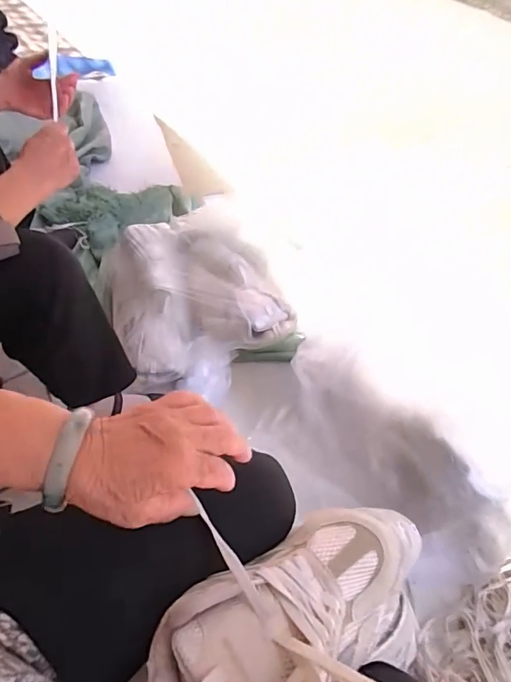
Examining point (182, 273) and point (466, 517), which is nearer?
point (466, 517)

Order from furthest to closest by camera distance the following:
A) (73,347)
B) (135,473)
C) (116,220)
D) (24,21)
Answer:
(24,21), (116,220), (73,347), (135,473)

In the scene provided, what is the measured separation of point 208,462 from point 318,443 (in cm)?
48.3

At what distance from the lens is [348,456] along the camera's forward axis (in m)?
0.727

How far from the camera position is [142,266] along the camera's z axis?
3.079ft

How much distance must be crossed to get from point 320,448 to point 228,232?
1.598 feet

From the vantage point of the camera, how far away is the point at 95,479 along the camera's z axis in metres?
0.279

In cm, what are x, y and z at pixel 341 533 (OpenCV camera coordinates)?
(7.0, 15.7, 37.4)

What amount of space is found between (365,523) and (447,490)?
0.972ft

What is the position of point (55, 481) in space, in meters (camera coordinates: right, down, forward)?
(-0.118, 0.083, 0.271)

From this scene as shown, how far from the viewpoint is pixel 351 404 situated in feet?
2.520

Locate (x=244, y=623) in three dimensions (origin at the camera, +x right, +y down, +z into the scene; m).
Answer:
(-0.008, 0.192, 0.313)

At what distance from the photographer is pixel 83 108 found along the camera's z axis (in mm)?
1449

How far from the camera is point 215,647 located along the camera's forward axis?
0.989 ft

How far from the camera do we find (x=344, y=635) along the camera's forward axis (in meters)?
0.341

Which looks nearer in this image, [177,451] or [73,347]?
[177,451]

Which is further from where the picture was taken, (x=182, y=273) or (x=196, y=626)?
(x=182, y=273)

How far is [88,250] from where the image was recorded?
115.4cm

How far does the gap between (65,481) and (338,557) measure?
0.215m

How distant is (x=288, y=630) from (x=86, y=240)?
1.052m

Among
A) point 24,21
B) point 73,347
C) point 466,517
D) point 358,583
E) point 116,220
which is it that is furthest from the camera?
point 24,21

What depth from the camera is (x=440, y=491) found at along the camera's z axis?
624mm

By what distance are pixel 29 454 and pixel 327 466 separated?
0.544m
